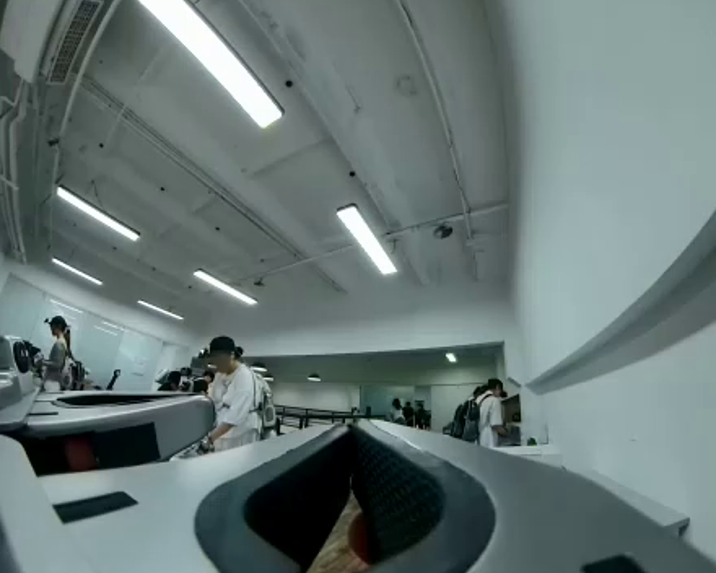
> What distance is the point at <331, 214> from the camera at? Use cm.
The point at <331, 214> sits 302.0 centimeters from the camera.
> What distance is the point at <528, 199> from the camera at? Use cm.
The point at <528, 199> sits 157.5 centimeters from the camera.
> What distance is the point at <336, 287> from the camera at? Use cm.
The point at <336, 287> sits 458.0 centimeters from the camera.
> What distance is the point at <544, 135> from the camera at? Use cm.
The point at <544, 135> sits 99.1 centimeters from the camera.
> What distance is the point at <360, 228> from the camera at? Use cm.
The point at <360, 228> sits 233.0 centimeters from the camera.
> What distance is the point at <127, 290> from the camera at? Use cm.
The point at <127, 290> sits 491.2 centimeters from the camera.
